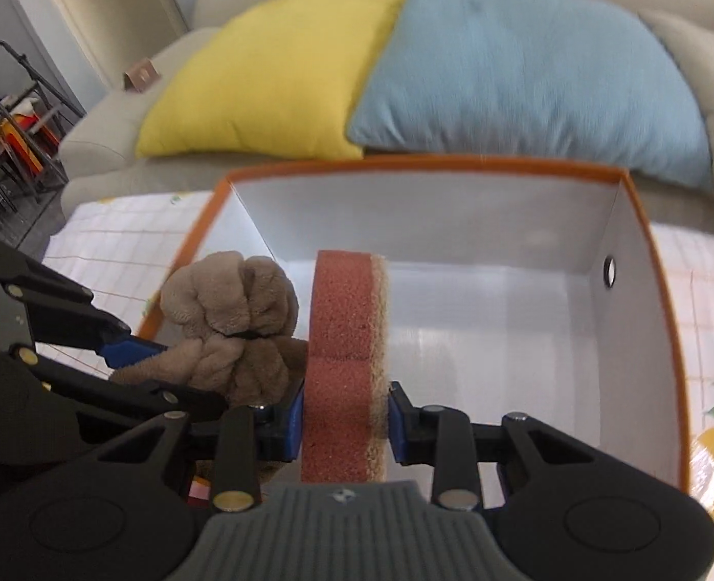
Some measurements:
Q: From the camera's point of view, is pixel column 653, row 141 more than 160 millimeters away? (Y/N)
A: Y
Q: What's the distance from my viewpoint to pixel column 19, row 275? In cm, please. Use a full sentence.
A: The distance between the lens and pixel column 19, row 275 is 11.2 centimeters.
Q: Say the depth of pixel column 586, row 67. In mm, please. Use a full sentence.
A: Seen from the camera, pixel column 586, row 67 lies at a depth of 296 millimeters.
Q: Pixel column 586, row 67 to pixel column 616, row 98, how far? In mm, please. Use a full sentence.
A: Measured point to point, pixel column 586, row 67 and pixel column 616, row 98 are 48 millimeters apart.
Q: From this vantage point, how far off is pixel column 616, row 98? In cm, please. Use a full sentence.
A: The z-distance from the camera to pixel column 616, row 98 is 27.9 centimeters.
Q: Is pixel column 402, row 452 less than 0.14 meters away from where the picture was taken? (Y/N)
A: Y
